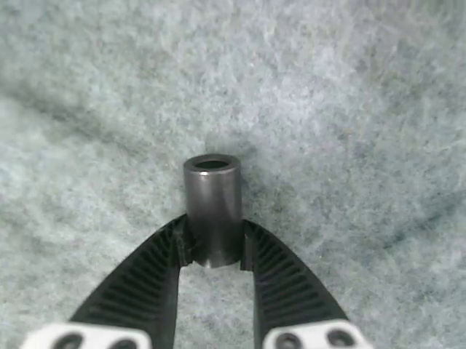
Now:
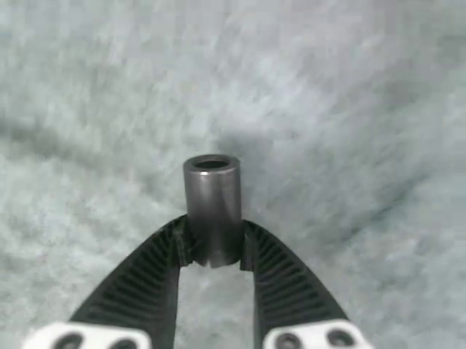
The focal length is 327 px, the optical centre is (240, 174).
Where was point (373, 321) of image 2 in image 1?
[407, 332]
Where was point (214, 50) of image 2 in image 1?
[272, 36]
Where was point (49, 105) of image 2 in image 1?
[93, 84]
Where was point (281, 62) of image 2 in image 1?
[342, 53]
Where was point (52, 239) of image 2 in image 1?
[86, 224]
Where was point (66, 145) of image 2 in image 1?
[108, 128]
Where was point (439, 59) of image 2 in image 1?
out of view
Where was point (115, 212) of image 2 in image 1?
[153, 201]
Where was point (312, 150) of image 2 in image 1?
[364, 150]
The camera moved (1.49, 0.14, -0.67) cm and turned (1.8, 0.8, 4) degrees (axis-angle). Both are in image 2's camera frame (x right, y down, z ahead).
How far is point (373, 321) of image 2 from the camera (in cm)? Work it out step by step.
In image 1: (407, 332)
Lens distortion: small
Without the rotation = (407, 332) rotated by (-1.8, -0.8, -4) degrees = (415, 332)
Disparity in x = 415 - 373 = 42 px
Pixels from centre = 415 - 240 = 175 px
Depth = (focal length × move right - pixels from centre × move ahead) / disparity = (327 × 1.49 - 175 × (-0.67)) / 42 = (487.23 - (-117.25)) / 42 = 604.48 / 42 = 14.4 cm
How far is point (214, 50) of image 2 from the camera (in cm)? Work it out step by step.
In image 1: (272, 36)
Lens distortion: small
Without the rotation = (272, 36) rotated by (-1.8, -0.8, -4) degrees = (258, 46)
Disparity in x = 258 - 214 = 44 px
Pixels from centre = 258 - 240 = 18 px
Depth = (focal length × move right - pixels from centre × move ahead) / disparity = (327 × 1.49 - 18 × (-0.67)) / 44 = (487.23 - (-12.06)) / 44 = 499.29 / 44 = 11.3 cm
